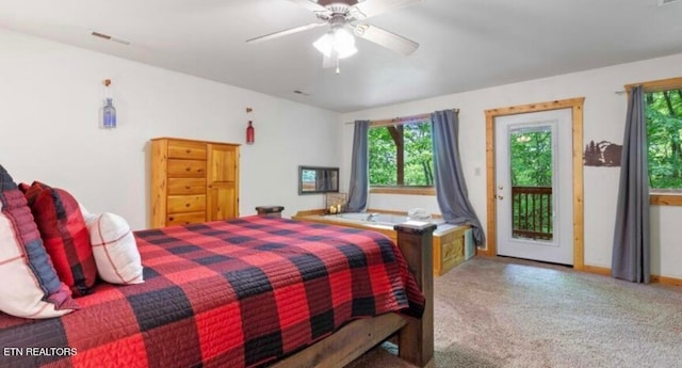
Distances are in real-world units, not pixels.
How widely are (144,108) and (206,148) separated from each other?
74cm

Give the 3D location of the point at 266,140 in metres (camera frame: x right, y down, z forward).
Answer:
(-1.06, -0.63, 4.72)

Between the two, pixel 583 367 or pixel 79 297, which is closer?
pixel 79 297

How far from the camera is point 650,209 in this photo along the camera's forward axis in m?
3.36

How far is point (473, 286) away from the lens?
321 centimetres

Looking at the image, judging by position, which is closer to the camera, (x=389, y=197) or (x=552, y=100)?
(x=552, y=100)

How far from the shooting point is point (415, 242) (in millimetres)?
1857

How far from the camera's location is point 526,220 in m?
4.18

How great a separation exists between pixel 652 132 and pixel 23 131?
5.97m

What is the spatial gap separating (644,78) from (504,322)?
2.98 metres

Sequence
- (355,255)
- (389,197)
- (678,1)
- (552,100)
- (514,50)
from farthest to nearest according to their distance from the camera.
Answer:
(389,197), (552,100), (514,50), (678,1), (355,255)

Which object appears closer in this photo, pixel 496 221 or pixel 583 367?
pixel 583 367

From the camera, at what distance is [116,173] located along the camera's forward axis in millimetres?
3293

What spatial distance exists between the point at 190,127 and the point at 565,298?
13.8 ft

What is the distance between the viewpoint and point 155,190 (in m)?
3.33

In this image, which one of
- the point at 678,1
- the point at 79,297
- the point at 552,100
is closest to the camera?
the point at 79,297

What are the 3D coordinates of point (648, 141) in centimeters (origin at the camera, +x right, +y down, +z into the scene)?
(322, -45, 345)

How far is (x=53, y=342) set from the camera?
82cm

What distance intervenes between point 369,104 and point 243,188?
235cm

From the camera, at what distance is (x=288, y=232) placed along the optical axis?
214 centimetres

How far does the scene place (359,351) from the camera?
1.65 metres

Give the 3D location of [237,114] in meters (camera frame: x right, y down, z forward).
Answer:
(-1.37, -0.91, 4.34)

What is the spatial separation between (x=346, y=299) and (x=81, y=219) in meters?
1.10
